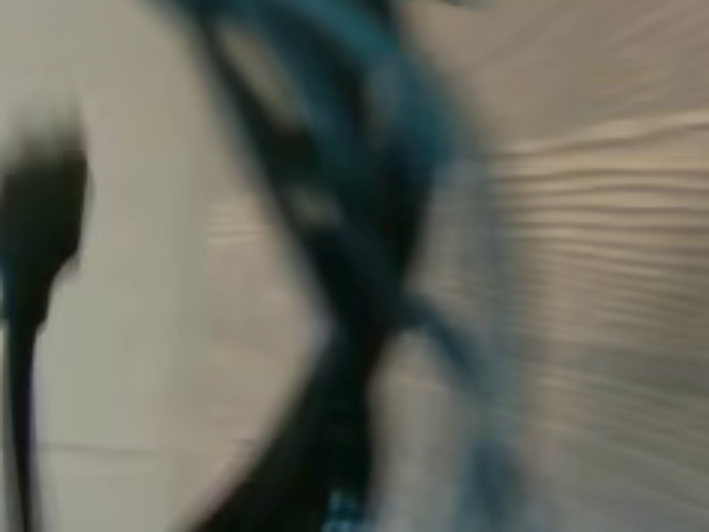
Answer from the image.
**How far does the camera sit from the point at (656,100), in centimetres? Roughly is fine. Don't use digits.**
thirty centimetres

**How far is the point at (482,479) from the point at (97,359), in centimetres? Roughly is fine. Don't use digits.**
fifty-seven centimetres

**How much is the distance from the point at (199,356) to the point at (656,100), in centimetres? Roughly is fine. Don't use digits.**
sixty-one centimetres

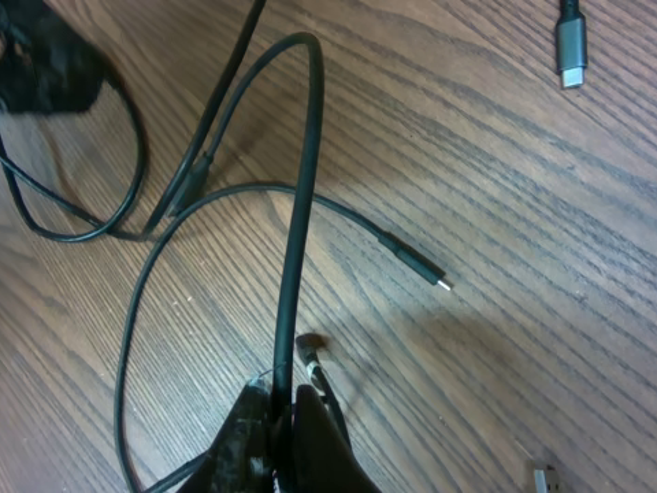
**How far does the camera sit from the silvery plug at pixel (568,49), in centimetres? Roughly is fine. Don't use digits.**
twenty centimetres

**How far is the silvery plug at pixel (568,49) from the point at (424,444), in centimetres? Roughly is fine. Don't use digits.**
nineteen centimetres

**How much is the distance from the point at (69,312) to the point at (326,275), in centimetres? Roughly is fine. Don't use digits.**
eighteen centimetres

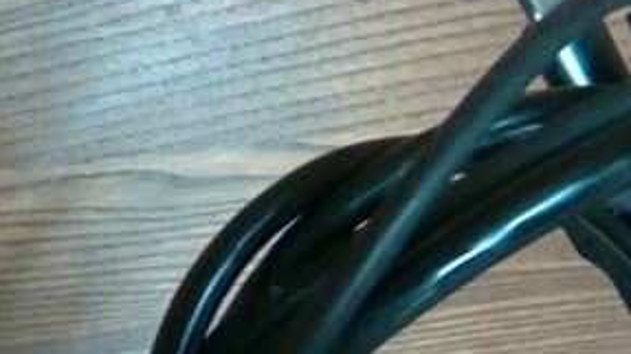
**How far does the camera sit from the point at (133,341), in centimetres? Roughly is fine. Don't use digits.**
twenty-nine centimetres

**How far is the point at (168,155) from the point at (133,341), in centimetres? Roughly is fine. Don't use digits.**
eight centimetres

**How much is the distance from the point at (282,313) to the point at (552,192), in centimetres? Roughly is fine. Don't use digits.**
three centimetres

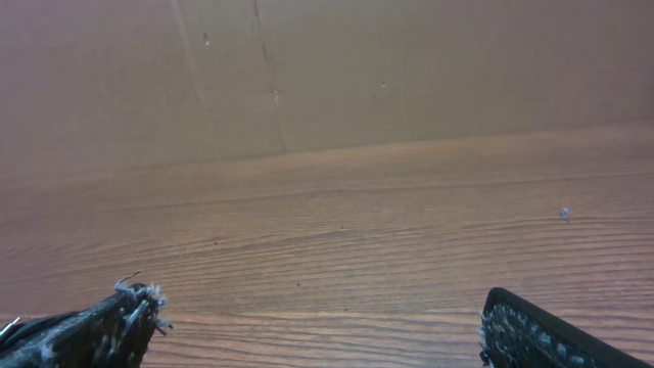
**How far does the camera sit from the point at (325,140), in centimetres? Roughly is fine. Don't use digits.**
sixty-two centimetres

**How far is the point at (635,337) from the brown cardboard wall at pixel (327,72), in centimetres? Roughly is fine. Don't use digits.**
forty-nine centimetres

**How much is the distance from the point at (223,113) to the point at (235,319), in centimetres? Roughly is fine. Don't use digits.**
forty-two centimetres

